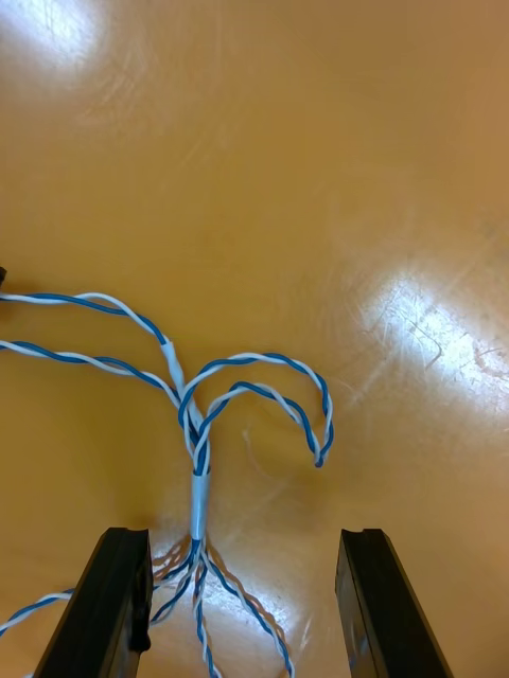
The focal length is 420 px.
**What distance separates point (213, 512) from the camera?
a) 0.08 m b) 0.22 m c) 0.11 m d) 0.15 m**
c)

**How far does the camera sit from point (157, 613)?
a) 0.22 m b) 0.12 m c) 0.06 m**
b)

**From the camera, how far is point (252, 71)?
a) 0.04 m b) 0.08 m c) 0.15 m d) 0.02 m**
b)

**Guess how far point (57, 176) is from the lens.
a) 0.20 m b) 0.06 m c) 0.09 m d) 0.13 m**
c)

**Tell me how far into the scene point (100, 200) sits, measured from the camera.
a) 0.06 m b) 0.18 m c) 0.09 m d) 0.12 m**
c)

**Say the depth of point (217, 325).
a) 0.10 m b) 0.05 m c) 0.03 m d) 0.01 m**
a)

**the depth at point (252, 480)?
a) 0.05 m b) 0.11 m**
b)

